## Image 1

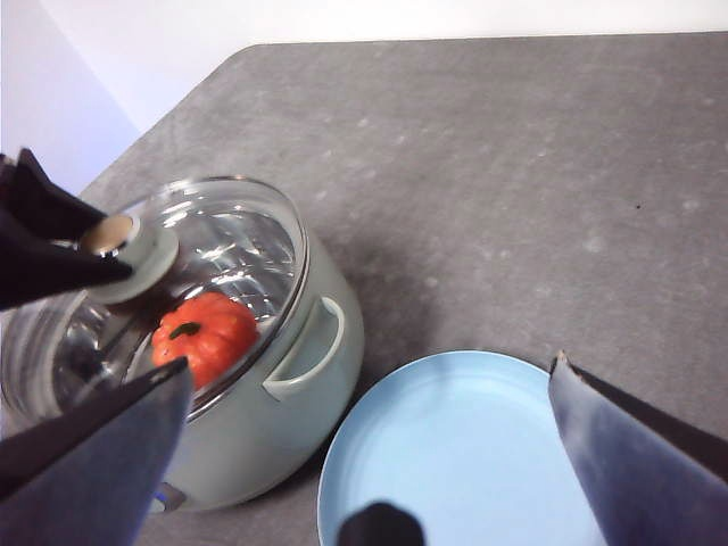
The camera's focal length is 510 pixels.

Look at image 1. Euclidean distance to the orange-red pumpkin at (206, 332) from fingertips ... 28.1 cm
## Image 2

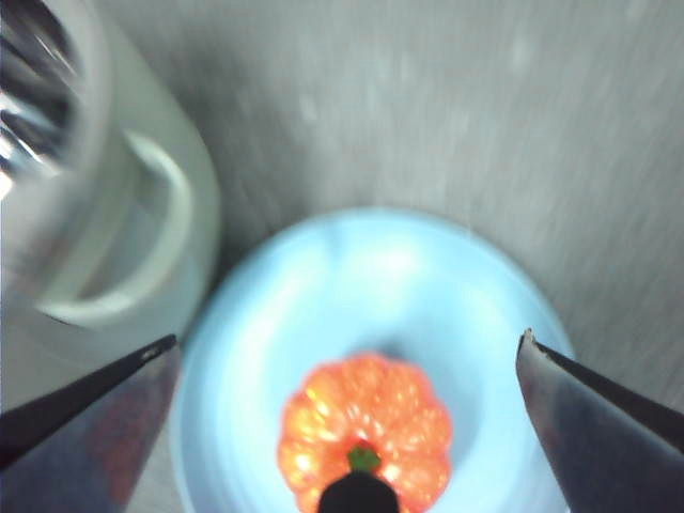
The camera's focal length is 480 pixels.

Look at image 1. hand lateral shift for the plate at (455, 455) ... right 1.3 cm
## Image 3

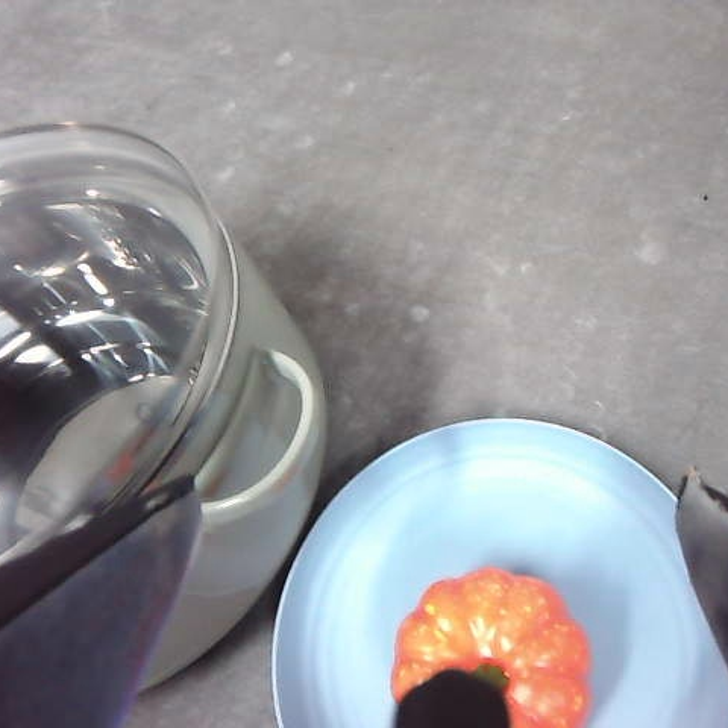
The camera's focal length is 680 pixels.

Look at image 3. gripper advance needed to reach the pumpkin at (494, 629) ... 9.2 cm
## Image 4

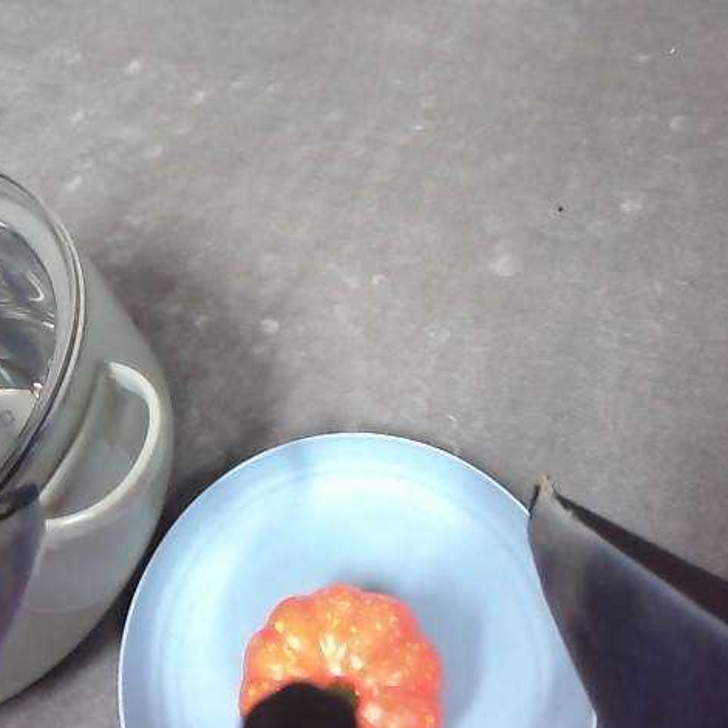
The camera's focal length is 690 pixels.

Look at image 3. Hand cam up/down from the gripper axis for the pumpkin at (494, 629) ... down
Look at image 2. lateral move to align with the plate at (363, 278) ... right 0.8 cm
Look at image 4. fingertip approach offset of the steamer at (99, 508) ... 9.2 cm
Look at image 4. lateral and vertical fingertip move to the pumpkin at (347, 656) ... right 2.2 cm / down 12.2 cm
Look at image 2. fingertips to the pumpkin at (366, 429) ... 8.0 cm
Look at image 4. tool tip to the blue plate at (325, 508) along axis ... 18.7 cm
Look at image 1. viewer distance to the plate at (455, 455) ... 8.3 cm
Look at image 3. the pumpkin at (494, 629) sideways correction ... right 2.0 cm
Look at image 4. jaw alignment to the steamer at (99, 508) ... left 6.5 cm / down 6.0 cm
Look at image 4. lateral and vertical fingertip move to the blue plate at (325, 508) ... right 1.9 cm / down 12.1 cm
